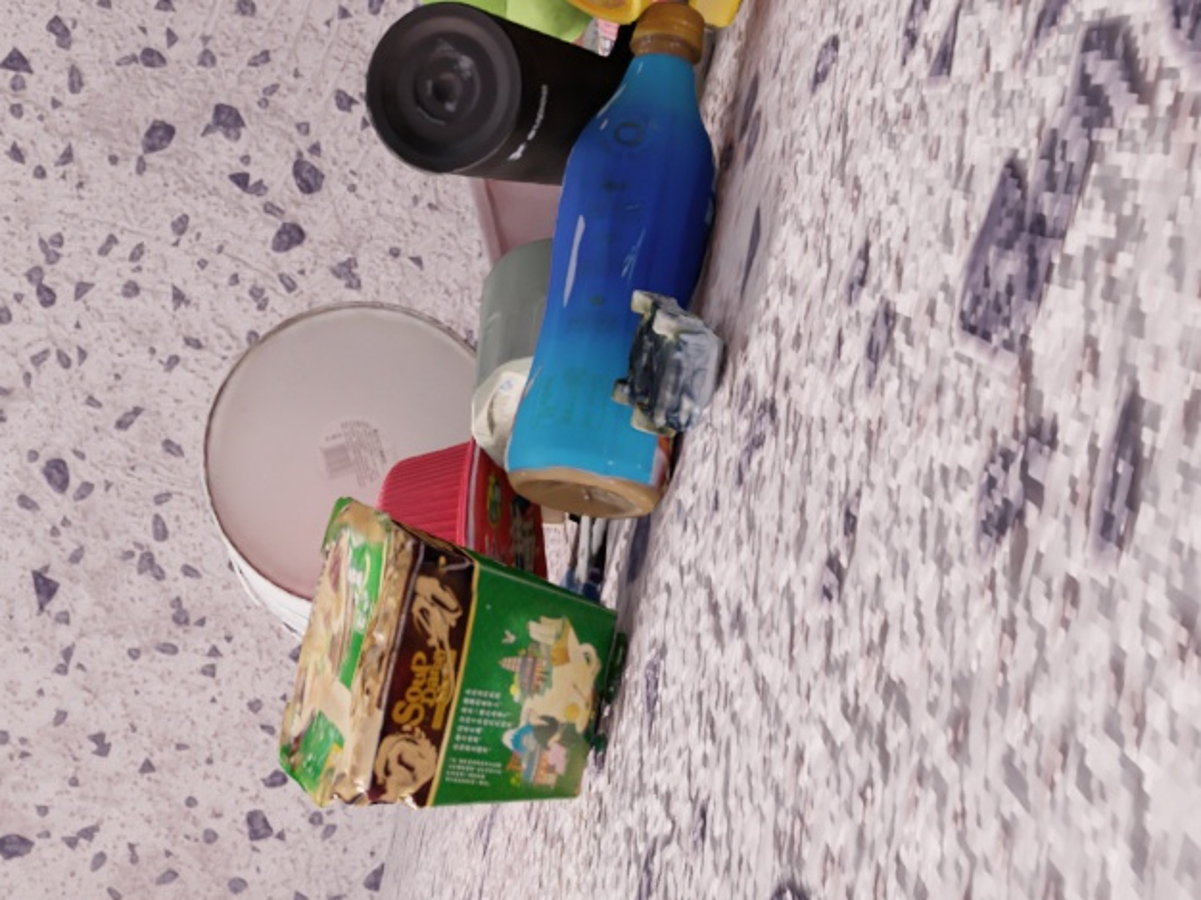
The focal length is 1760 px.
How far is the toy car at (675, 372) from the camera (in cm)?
62.6
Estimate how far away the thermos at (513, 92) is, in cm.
79.7
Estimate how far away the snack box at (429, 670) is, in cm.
72.8
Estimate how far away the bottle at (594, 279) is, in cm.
72.2
